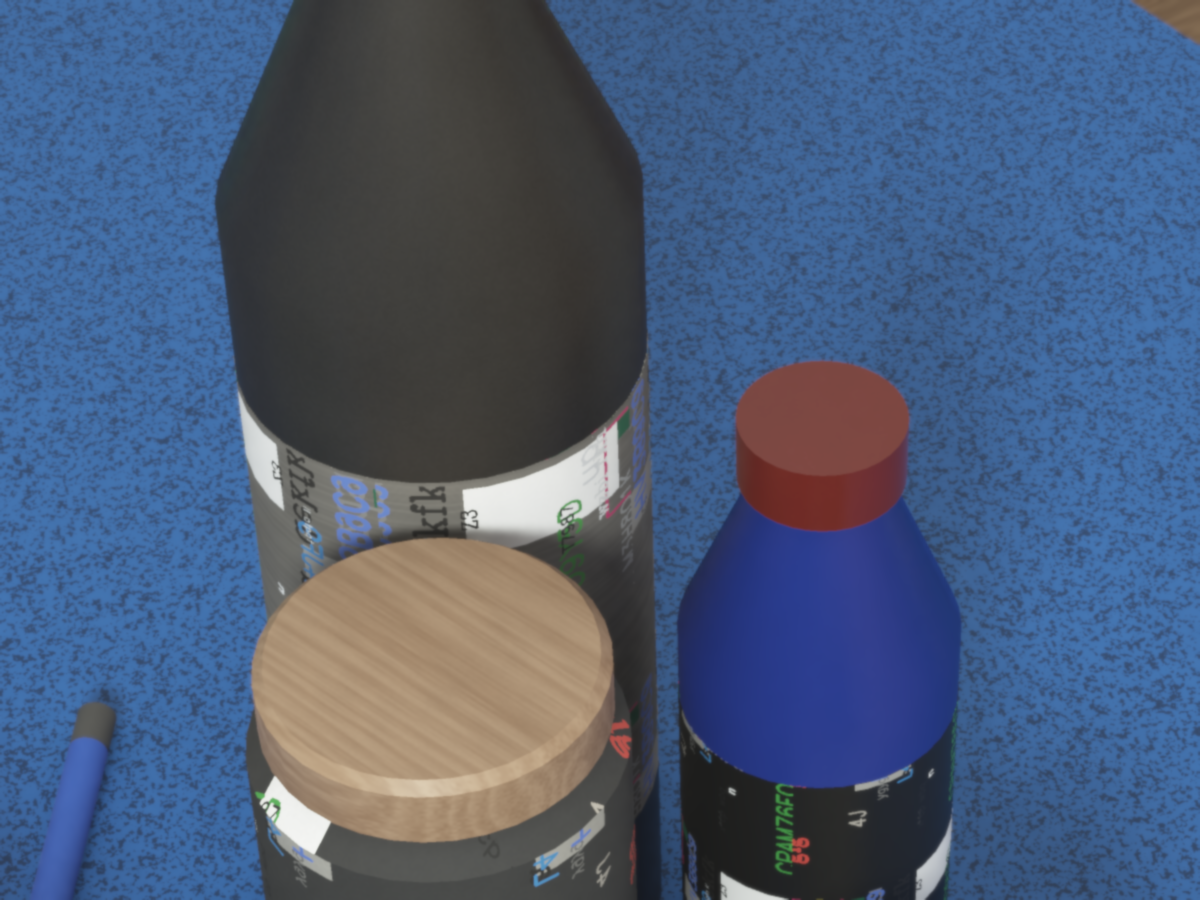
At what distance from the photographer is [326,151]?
0.609 metres

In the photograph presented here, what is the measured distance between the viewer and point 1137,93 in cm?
96.7

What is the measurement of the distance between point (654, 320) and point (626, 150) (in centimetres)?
26.5

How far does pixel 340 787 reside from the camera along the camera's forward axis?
1.966 feet

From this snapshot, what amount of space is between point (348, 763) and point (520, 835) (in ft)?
0.106

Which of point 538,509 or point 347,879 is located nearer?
point 347,879

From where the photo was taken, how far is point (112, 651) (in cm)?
82.2

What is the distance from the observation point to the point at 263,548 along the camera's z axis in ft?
2.235

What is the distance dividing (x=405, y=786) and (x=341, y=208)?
0.098 meters

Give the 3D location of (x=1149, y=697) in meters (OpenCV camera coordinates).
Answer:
(0.121, 0.055, 0.802)

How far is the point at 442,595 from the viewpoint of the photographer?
0.628 m

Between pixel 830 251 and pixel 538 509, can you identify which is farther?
pixel 830 251

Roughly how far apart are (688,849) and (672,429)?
199mm

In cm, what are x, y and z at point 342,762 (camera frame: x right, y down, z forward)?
(-4.2, 5.2, 59.9)

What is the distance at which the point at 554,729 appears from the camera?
0.603 meters

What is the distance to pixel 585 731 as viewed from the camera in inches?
23.85
